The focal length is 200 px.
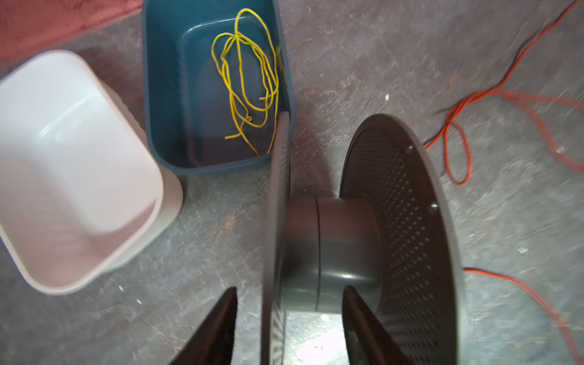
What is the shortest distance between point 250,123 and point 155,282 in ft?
0.74

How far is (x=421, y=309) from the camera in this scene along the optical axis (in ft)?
0.30

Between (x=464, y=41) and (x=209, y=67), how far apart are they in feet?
1.24

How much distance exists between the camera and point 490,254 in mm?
255

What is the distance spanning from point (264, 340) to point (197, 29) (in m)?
0.38

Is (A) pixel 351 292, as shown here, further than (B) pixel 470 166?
No

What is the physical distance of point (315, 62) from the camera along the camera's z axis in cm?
30.4

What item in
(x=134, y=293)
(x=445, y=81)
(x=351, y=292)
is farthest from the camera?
(x=445, y=81)

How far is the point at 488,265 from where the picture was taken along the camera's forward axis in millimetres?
254

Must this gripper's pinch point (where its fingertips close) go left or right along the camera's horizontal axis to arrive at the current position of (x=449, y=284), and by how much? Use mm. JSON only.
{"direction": "right", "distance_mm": 63}

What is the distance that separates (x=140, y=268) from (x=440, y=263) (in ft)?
1.05

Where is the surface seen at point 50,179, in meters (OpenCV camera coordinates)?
(-0.327, -0.002, 0.280)

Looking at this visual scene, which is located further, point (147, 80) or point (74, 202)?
point (74, 202)

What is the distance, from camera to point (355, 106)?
0.29 metres

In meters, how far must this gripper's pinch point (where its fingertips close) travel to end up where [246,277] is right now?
0.18

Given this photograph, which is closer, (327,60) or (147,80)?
(147,80)

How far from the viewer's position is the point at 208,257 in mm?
265

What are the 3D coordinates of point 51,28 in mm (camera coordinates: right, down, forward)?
(-380, -228, 326)

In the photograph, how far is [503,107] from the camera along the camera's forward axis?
284 millimetres

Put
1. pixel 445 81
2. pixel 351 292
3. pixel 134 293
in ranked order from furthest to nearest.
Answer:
pixel 445 81, pixel 134 293, pixel 351 292

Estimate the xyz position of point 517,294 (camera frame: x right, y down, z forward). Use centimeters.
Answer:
(27.5, 12.8, 24.7)

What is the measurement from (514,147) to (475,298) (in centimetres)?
19.3

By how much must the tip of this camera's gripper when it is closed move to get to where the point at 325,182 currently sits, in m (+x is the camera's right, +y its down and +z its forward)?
(0.049, -0.049, 0.182)

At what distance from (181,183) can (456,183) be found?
36.8 centimetres

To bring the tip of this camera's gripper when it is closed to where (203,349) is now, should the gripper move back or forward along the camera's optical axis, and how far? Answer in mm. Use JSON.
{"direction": "back", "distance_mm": 32}

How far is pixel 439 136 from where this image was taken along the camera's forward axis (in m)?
0.28

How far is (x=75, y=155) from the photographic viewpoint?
0.949 feet
